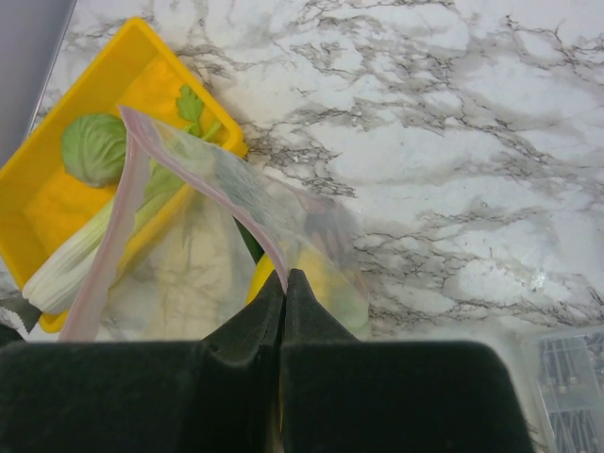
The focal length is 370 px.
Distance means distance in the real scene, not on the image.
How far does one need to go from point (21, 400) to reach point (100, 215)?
479mm

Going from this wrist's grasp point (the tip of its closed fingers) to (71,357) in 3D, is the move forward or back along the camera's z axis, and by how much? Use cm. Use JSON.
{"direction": "back", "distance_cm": 11.6}

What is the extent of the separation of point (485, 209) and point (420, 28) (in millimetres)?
231

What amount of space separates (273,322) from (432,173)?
0.377m

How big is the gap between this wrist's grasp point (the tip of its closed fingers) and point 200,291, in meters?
0.373

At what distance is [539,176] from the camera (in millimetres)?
392

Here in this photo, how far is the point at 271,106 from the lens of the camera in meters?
0.487

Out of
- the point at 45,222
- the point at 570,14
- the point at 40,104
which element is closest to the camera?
the point at 570,14

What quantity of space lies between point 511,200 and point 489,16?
21.5 centimetres

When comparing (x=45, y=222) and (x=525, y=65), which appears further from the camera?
(x=45, y=222)

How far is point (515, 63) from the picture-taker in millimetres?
408

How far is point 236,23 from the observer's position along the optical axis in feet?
1.687

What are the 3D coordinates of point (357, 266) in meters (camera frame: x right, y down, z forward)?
(0.062, 0.045, 0.434)

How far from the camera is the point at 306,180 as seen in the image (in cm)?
46.4

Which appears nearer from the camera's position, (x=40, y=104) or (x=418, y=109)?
(x=418, y=109)

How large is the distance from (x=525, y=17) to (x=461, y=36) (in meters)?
0.068

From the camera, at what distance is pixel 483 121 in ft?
1.352

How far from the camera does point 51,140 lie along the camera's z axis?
53.5cm

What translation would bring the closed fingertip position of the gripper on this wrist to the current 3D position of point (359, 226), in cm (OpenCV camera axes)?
(7.1, -2.1, 29.2)

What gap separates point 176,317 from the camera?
0.499m

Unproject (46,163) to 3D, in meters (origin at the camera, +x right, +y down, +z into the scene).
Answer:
(-0.392, -0.099, 0.558)

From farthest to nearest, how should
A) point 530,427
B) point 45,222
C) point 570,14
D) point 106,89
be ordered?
point 45,222, point 106,89, point 570,14, point 530,427

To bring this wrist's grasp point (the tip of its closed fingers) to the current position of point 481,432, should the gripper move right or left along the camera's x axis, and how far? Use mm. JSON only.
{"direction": "right", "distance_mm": 20}

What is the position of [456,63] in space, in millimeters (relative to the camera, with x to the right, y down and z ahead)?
(176, -191, 426)

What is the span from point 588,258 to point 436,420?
1.450 ft

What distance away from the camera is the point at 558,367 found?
0.341 metres
